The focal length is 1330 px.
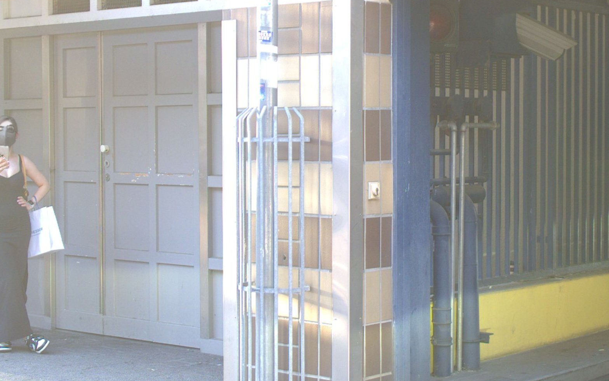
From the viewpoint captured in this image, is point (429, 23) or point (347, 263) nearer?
point (347, 263)

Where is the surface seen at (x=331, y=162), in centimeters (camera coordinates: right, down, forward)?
(13, -13, 620)

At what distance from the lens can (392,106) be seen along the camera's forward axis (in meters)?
6.30

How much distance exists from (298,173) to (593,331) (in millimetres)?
3064

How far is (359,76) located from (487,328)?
2106 mm

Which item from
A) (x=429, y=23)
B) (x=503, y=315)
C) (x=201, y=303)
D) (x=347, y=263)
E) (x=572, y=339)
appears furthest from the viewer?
(x=201, y=303)

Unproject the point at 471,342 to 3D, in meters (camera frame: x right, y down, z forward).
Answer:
(0.91, 0.82, 7.28)

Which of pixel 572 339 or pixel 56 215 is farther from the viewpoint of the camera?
pixel 56 215

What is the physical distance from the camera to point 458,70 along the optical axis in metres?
7.50

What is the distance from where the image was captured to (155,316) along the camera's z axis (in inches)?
362

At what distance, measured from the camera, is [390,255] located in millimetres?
6359

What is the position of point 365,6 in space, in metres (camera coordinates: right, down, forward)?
(0.28, -0.84, 6.13)

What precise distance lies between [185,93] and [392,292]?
2984 millimetres

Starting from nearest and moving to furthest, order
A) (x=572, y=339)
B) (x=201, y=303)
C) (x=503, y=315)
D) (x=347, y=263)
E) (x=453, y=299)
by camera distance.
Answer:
1. (x=347, y=263)
2. (x=453, y=299)
3. (x=503, y=315)
4. (x=572, y=339)
5. (x=201, y=303)

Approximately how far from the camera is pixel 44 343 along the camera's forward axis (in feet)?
28.7

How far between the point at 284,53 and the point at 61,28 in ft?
12.5

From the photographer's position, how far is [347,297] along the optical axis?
619cm

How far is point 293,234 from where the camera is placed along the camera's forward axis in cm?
632

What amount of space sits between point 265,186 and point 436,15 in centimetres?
128

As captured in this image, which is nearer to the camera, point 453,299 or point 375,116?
point 375,116

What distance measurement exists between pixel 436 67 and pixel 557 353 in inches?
90.8

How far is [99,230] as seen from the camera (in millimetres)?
9536

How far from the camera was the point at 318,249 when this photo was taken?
6.27 metres
